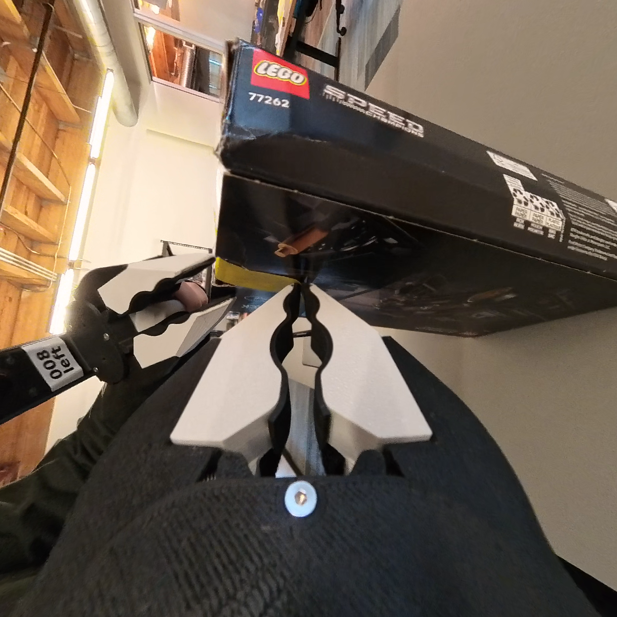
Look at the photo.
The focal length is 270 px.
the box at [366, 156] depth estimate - 10 centimetres.
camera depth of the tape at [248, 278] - 15 centimetres.
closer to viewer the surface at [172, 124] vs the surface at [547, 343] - The surface at [547, 343].
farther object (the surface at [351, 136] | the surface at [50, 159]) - The surface at [50, 159].
